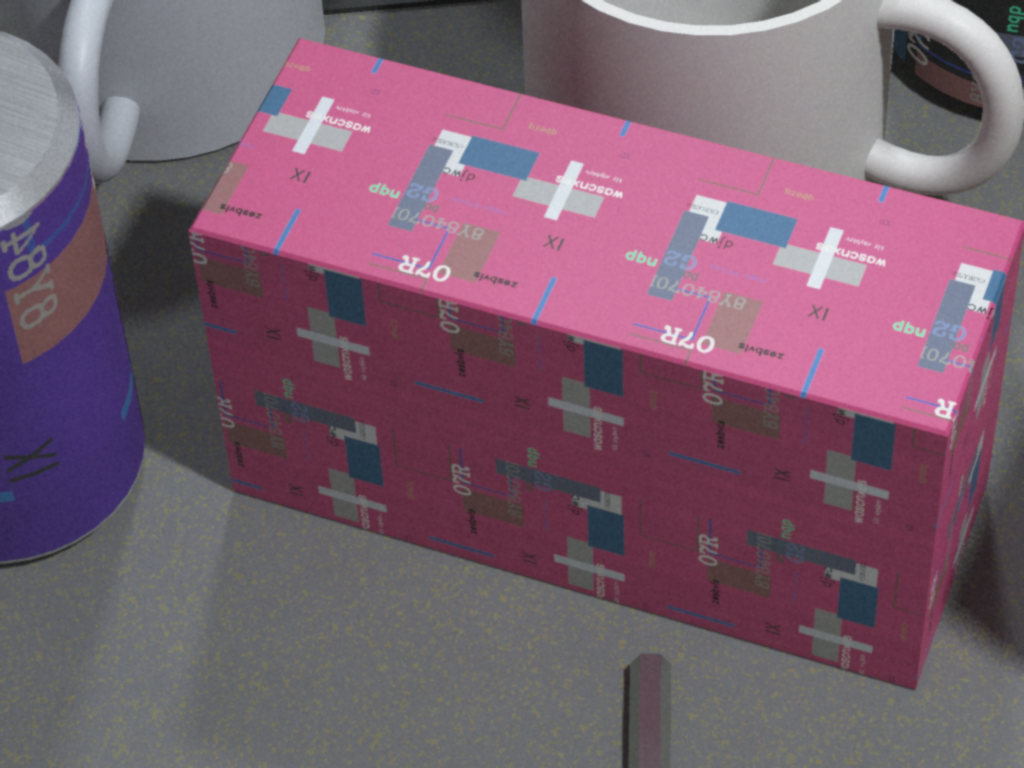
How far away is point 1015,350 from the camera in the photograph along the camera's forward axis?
2.557 feet

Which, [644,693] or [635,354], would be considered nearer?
[635,354]

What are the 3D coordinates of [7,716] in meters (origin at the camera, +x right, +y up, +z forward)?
(-0.116, -0.076, 0.723)

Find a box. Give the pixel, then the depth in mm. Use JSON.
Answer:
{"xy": [608, 354], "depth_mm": 663}

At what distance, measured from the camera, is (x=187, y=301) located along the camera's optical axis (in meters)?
0.798

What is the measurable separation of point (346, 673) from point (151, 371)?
10.4 centimetres

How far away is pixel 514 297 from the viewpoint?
0.669 metres

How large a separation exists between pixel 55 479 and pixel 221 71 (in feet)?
0.437

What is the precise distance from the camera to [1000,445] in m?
0.761

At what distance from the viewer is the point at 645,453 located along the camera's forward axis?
0.686 meters

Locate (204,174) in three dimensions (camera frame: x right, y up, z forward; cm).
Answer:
(-8.1, 5.5, 82.4)

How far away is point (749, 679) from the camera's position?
2.371 ft

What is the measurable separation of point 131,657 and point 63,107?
0.445ft

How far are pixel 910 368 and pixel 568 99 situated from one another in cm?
14.2

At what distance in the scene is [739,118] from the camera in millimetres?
741

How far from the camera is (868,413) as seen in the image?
0.647 meters
